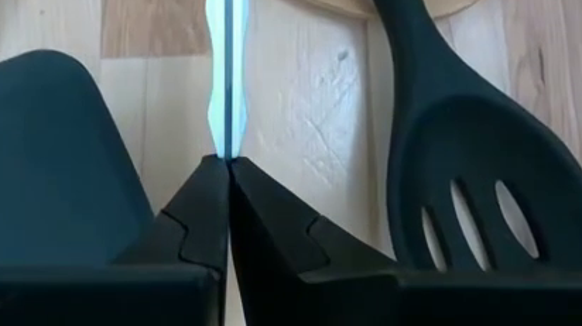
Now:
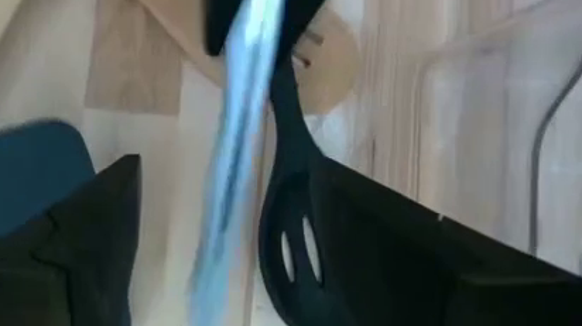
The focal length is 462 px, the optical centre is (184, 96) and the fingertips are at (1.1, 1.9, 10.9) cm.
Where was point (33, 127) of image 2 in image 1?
[18, 59]
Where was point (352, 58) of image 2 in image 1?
out of view
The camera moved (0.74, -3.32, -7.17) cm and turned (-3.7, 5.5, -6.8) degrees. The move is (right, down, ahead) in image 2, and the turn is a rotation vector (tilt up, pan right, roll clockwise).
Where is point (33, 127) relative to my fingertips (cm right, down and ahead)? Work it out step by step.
Same point in image 1: (18, 59)
Lens distortion: small
Corrected for the turn = (18, 59) rotated by (3.7, -5.5, 6.8) degrees = (-28, 4)
Disparity in y = 4 - 127 = -123 px
Pixels from centre = 4 - 96 = -92 px
Depth = (focal length * move down - pixels from centre * move ahead) / disparity = (462 * (-3.32) - (-92) * (-7.17)) / (-123) = (-1533.84 - 659.64) / (-123) = -2193.48 / (-123) = 17.8 cm
Right of the camera = (x - centre x) * depth / focal length = (33 - 184) * 17.8 / 462 = -5.8 cm
Down from the camera = (y - centre y) * depth / focal length = (127 - 96) * 17.8 / 462 = 1.2 cm
From the fingertips = (right, down, depth) - fingertips = (-5.8, 1.2, 17.8) - (1.1, 1.9, 10.9) = (-6.9, -0.7, 6.9) cm
Would the fingertips close on that exact spot? no
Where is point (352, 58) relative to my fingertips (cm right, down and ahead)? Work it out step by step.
Same point in image 1: out of view, so can't triangulate
Estimated depth ~ 22.3 cm
Right of the camera = (x - centre x) * depth / focal length = (352 - 184) * 22.3 / 462 = 8.1 cm
Down from the camera = (y - centre y) * depth / focal length = (58 - 96) * 22.3 / 462 = -1.8 cm
From the fingertips = (right, down, depth) - fingertips = (8.1, -1.8, 22.3) - (1.1, 1.9, 10.9) = (7.0, -3.7, 11.4) cm
Would the fingertips close on that exact spot? no
